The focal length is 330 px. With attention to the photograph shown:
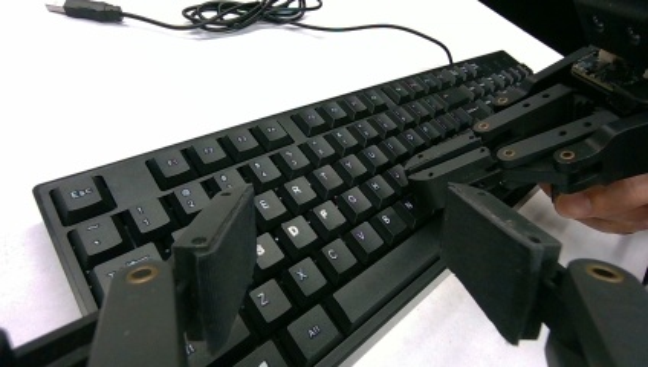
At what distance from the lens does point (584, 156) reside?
144mm

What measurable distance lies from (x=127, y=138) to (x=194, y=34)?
0.122 m

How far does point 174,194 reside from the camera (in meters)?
0.148

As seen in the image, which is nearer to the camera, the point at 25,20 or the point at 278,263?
the point at 278,263

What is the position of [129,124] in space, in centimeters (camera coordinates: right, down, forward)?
(-11.3, -3.5, 19.2)

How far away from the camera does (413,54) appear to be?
1.133 ft

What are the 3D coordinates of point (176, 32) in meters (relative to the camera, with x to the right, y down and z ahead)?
(-0.115, -0.118, 0.258)

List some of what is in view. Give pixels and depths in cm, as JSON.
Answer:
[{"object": "black keyboard", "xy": [329, 144], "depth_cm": 19.4}]

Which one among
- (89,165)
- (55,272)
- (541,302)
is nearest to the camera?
(541,302)

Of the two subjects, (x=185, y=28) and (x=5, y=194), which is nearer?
(x=5, y=194)

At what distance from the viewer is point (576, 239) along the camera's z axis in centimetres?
23.9

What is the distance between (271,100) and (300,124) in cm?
5.2

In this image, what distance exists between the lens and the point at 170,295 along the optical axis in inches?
2.42

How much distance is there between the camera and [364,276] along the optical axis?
15.3 centimetres

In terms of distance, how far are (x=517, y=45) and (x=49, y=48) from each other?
0.504 m

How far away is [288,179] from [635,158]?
6.32 inches

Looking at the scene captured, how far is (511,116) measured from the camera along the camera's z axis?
0.180 meters

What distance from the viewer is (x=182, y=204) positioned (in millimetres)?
146
